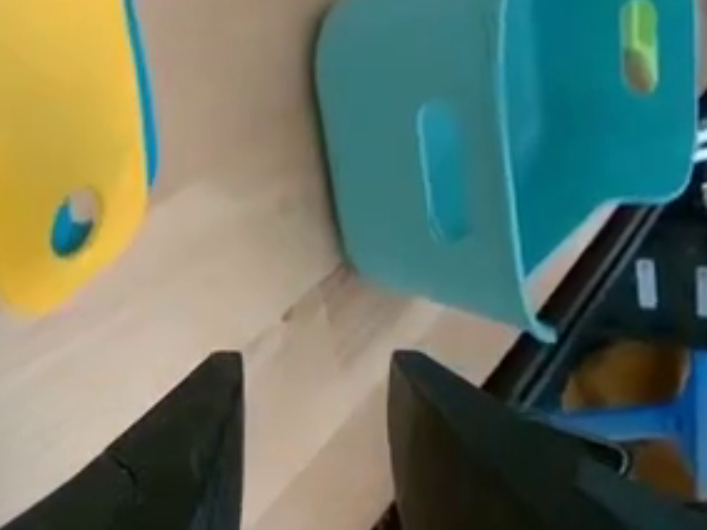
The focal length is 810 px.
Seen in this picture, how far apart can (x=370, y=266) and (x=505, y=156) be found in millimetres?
63

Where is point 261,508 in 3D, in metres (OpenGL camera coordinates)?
(-0.027, -0.069, -0.230)

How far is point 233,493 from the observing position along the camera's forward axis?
0.087 m

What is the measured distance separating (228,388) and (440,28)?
0.128 meters

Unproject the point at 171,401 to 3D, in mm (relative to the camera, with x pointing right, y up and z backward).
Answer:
(-20, -15, -87)

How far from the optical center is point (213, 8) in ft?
0.635

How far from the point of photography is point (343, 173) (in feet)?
0.747

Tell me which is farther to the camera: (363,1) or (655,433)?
(655,433)

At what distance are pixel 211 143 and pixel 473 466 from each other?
138mm

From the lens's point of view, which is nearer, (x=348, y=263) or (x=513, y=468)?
(x=513, y=468)

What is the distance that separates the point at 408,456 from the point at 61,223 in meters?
0.061

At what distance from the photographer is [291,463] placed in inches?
9.42

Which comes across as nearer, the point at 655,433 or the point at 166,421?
the point at 166,421

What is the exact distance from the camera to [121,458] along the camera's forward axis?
7.2 centimetres

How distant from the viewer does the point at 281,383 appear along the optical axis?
0.760ft

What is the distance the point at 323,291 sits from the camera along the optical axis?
0.798 feet

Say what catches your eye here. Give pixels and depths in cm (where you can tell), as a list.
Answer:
- teal basket (505, 83)
- light blue cup (410, 103): 20.2 cm

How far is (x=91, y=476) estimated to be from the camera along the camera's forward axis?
2.69 inches
